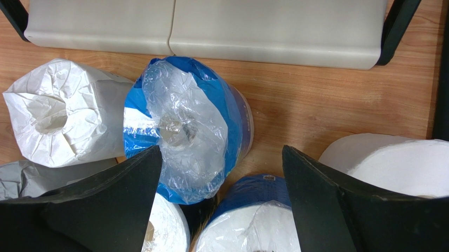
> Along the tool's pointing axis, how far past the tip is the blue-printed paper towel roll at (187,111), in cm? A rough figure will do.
The forward distance from the fingertips along the gripper's axis to the blue-printed paper towel roll at (187,111) is 2 centimeters.
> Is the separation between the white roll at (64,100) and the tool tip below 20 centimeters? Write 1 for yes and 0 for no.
1
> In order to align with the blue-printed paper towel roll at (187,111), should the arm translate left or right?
The side of the gripper that the blue-printed paper towel roll at (187,111) is on is the left.
